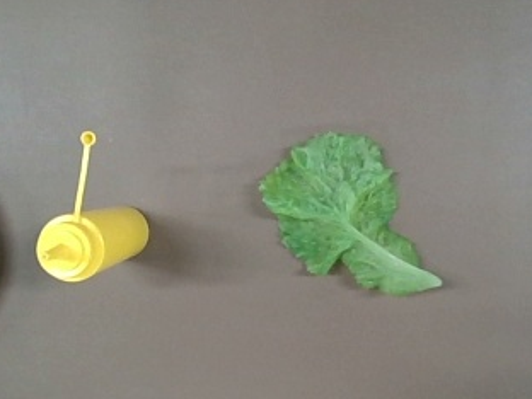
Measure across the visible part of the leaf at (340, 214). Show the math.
True size: about 14.0 cm
Edges: (306, 140), (373, 286)
Size in the image = sqrt((373 - 306)^2 + (286 - 140)^2) = 161 px
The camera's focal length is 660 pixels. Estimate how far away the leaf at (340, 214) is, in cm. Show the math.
Distance = focal length * true size / size in the image = 660 * 14.0 / 161 = 57.4 cm
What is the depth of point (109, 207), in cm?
59.8
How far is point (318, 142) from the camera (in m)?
0.58
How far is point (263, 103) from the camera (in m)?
0.59
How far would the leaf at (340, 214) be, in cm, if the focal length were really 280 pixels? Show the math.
Distance = focal length * true size / size in the image = 280 * 14.0 / 161 = 24.3 cm
